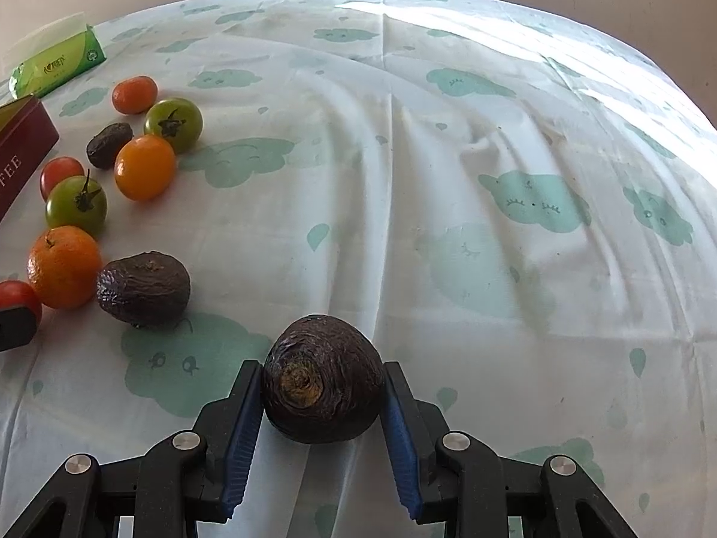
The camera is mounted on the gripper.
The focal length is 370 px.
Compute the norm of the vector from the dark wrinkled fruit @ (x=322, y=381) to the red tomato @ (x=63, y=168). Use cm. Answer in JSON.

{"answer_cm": 20.5}

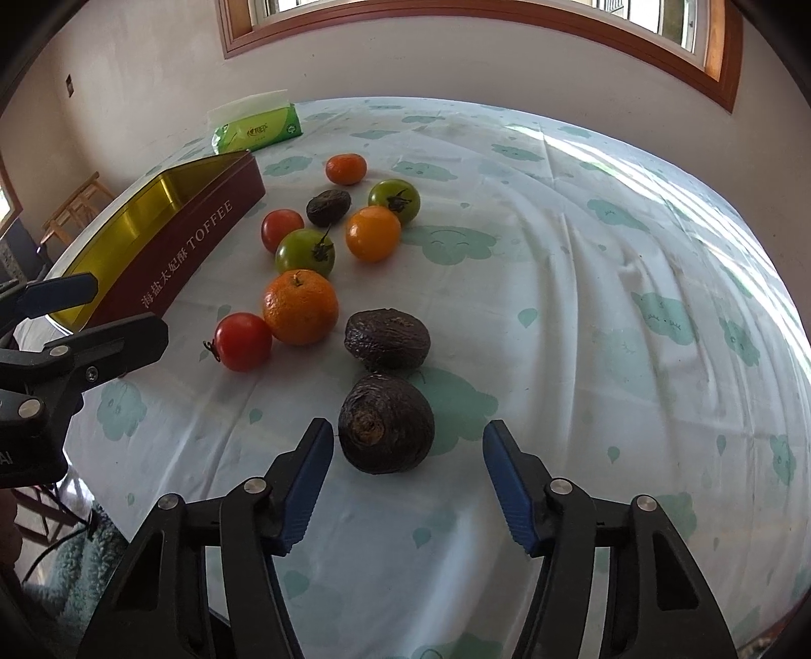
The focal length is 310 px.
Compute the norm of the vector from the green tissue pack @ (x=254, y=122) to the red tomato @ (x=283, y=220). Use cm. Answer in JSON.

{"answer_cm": 30.5}

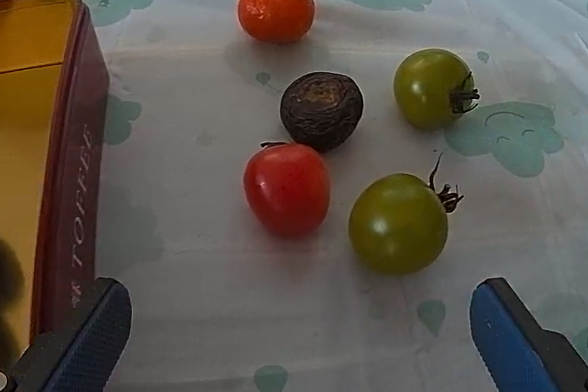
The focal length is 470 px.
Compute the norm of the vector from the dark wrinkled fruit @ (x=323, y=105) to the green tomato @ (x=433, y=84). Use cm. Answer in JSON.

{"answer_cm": 4.8}

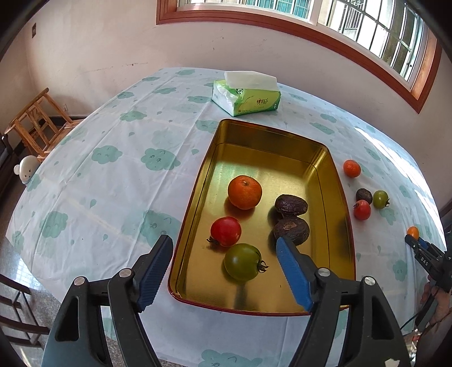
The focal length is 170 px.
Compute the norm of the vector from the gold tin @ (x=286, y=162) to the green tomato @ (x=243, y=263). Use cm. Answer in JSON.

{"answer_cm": 19.0}

